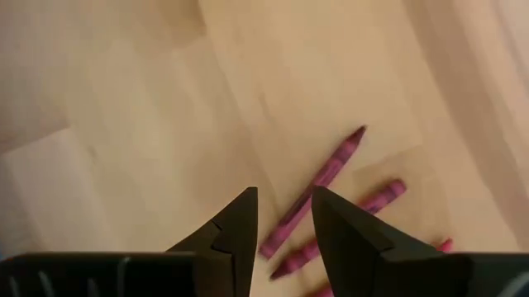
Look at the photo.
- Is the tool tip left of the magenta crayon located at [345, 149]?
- Yes.
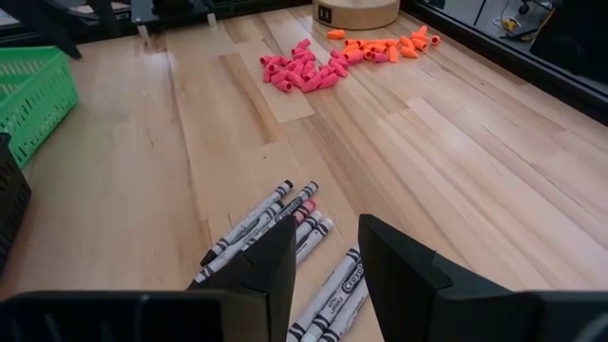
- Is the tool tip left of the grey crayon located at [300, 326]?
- No.
